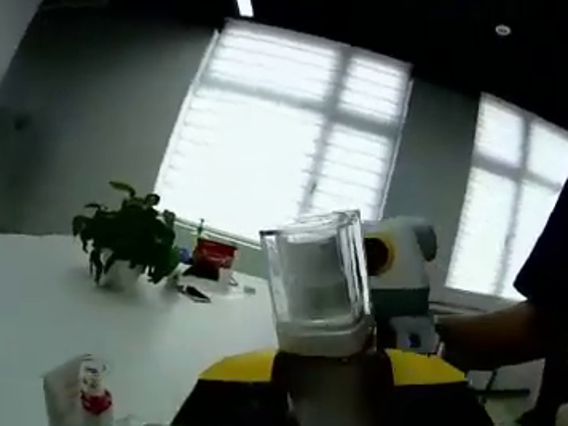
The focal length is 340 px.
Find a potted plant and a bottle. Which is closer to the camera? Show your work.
Potted plant: at (126, 235), depth ≈ 87.8 cm
Bottle: at (318, 295), depth ≈ 8.9 cm
Comparison: 8.9 < 87.8
Closer to the camera: bottle
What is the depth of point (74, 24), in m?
2.354
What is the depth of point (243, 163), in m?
2.571
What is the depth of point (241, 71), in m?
2.641
